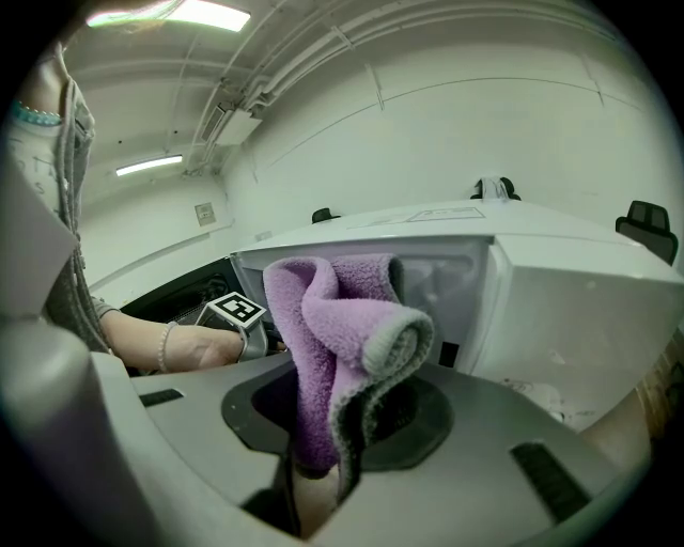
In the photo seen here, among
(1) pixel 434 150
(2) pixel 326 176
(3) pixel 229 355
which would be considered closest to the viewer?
(3) pixel 229 355

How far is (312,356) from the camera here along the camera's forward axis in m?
0.077

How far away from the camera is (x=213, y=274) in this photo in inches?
9.41

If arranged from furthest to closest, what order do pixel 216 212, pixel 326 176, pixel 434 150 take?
pixel 216 212 > pixel 326 176 > pixel 434 150

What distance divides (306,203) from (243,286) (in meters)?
2.301

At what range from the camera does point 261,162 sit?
2.475 m

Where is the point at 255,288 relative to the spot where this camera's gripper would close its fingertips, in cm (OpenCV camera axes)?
(-16.0, -1.9, 18.2)

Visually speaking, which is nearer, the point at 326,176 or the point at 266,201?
the point at 326,176

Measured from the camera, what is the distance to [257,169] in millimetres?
2593

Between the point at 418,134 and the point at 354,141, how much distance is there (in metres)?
0.726

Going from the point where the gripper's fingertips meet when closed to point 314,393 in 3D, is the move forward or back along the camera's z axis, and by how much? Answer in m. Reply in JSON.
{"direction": "back", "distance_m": 0.035}

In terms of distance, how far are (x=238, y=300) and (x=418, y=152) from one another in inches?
73.63

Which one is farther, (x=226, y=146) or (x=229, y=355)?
(x=226, y=146)

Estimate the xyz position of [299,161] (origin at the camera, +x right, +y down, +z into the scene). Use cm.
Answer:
(-62.7, -161.6, 206.8)

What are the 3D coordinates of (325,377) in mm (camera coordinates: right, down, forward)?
(-9, 54, 73)

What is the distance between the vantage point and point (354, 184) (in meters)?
1.801

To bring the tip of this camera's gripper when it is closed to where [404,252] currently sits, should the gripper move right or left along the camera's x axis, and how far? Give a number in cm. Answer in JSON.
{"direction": "right", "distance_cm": 3.7}

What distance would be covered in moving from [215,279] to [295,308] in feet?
0.811

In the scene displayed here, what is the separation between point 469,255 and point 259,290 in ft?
1.058

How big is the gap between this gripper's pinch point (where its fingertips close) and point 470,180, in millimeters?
1819

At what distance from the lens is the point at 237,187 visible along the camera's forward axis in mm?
3163

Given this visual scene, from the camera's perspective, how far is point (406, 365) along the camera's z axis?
64 mm

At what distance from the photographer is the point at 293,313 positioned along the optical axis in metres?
0.092

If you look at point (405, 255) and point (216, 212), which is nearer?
point (405, 255)

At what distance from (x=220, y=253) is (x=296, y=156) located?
3.351m

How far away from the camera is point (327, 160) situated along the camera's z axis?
184.9cm

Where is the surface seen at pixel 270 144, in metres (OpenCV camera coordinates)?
(-1.222, -2.172, 2.208)
